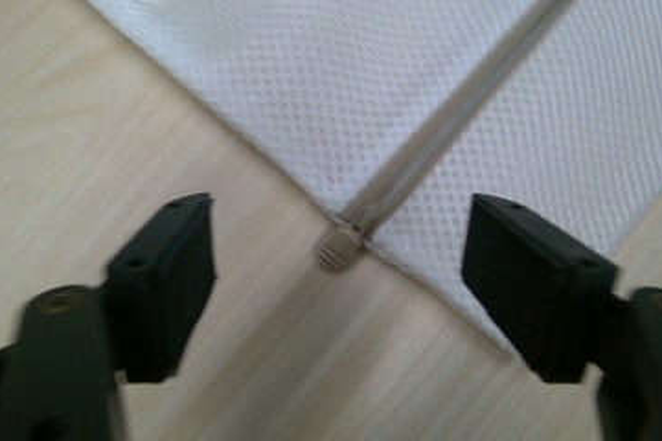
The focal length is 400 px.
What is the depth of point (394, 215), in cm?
15.1
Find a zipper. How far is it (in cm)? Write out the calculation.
Pixel: (403, 171)
Opposite edges: (427, 117), (454, 140)
Apparent span = sqrt((454 - 427)**2 + (140 - 117)**2) = 35 px
Physical span ~ 1.4 cm
Depth = focal length * physical span / apparent span = 400 * 1.4 / 35 = 16.0 cm
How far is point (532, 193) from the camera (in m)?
0.15
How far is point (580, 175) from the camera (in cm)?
15.7
